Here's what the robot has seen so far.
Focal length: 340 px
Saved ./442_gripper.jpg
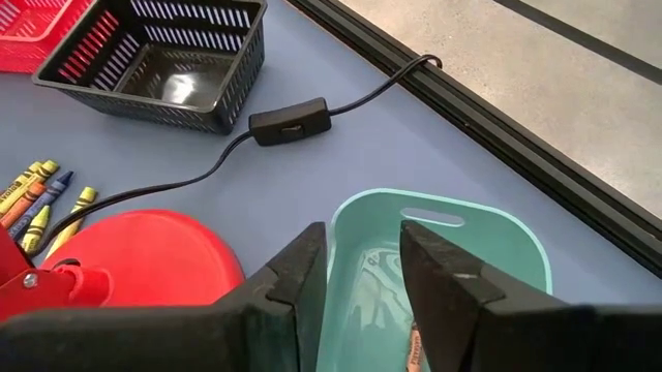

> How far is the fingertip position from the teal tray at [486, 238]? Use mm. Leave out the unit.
105
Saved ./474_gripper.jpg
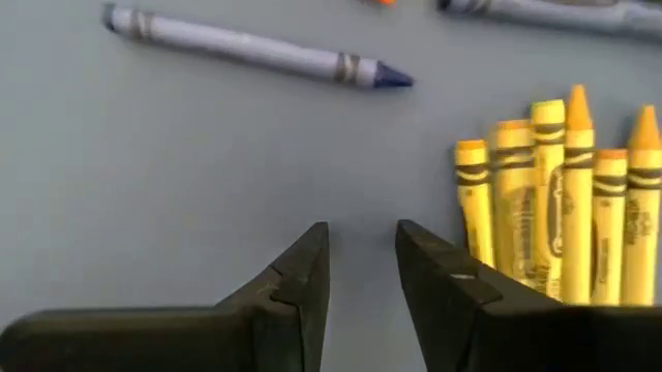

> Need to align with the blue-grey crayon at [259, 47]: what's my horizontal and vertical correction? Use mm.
32 left and 59 up
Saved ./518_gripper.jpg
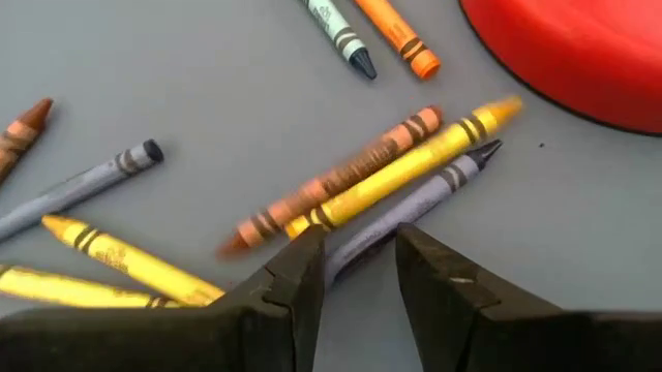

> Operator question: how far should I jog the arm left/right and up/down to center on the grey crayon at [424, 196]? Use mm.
21 right and 12 up
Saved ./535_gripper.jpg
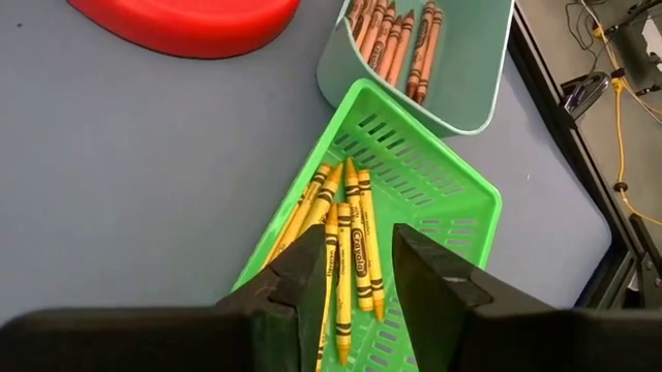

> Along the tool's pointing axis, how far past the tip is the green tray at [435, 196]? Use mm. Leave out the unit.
101
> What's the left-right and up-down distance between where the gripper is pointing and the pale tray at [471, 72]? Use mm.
85 right and 48 up
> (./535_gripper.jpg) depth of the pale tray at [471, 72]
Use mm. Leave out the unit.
228
